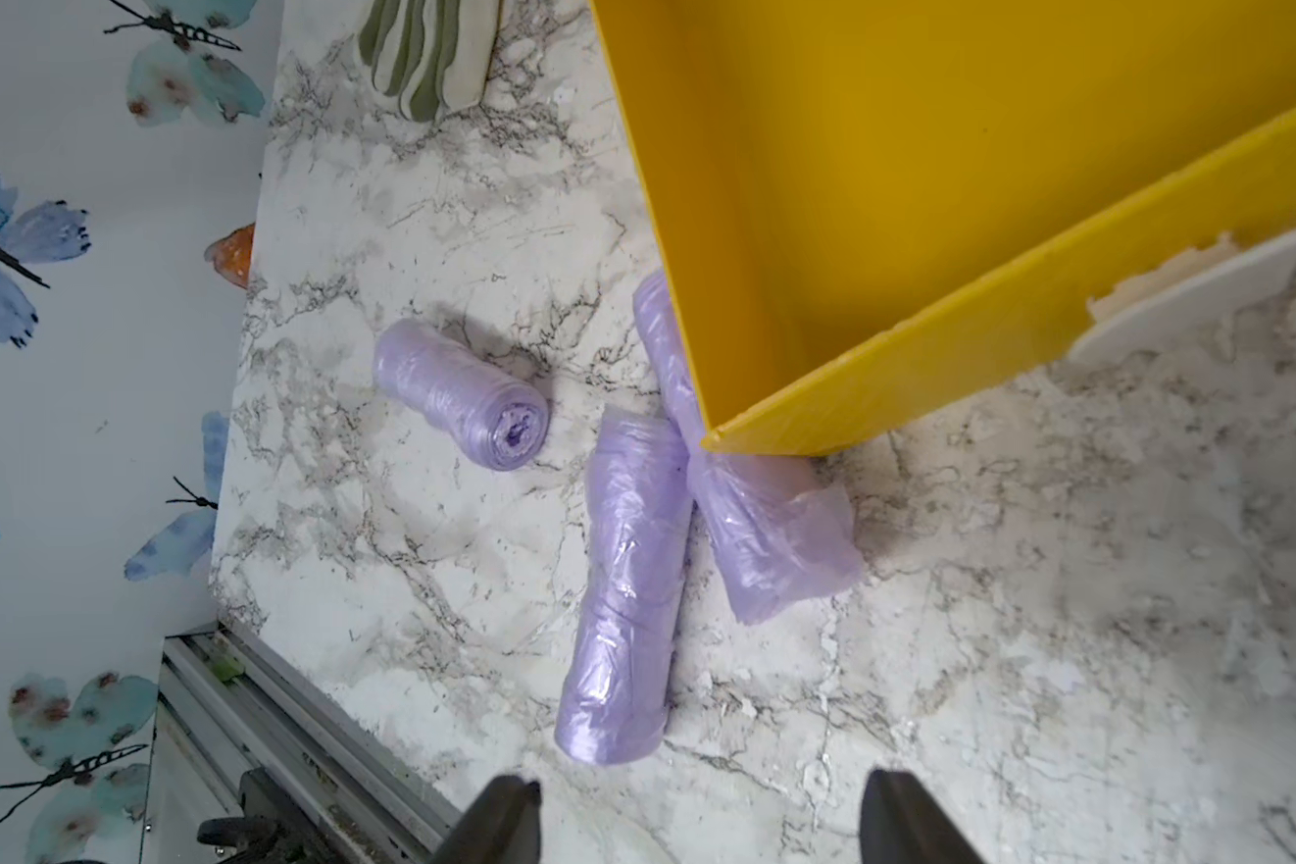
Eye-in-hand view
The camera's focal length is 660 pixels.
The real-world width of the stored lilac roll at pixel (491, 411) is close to 3.1 centimeters.
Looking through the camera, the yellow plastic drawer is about 17.8 centimeters away.
